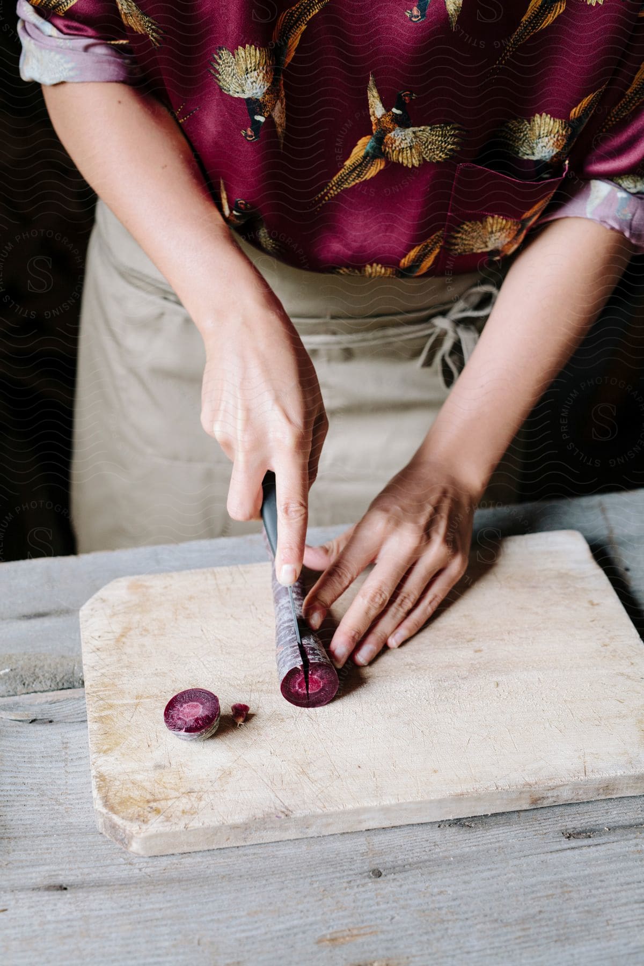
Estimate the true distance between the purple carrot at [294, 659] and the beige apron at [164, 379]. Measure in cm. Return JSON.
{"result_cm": 43.1}

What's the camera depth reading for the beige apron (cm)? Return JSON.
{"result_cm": 108.0}

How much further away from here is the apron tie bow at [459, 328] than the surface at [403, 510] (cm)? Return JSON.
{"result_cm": 20.0}

